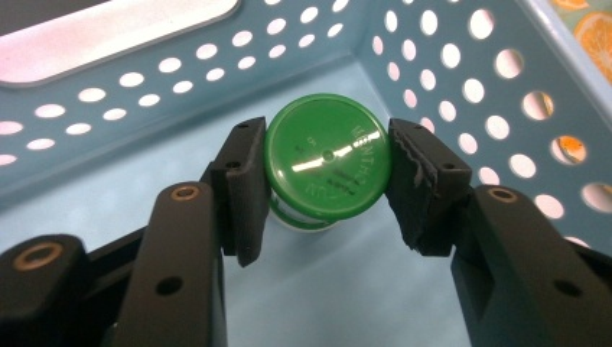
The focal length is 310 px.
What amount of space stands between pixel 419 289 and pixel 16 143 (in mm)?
175

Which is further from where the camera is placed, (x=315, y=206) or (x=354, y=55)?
(x=354, y=55)

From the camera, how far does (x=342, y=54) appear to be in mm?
165

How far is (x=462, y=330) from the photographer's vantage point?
0.138 m

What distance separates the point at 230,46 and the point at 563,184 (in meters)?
0.125

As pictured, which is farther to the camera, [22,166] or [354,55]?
[354,55]

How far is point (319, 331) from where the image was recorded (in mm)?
133

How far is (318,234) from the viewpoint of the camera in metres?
0.143

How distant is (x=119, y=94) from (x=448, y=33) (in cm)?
12.4

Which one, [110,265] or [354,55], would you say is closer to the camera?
[110,265]

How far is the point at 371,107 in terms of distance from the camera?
0.161m

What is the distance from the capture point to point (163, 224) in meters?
0.064

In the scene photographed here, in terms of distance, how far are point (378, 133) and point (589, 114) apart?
5.3 cm

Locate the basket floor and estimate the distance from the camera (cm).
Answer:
(339,288), 13.8 cm

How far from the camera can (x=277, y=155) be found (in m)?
0.085

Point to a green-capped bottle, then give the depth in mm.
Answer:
(328, 155), 86 mm

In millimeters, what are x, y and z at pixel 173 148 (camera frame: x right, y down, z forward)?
(-62, -12, 147)

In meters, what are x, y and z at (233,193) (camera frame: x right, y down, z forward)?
(-0.018, 0.005, 0.077)

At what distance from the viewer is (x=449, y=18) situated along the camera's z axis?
10.7 cm
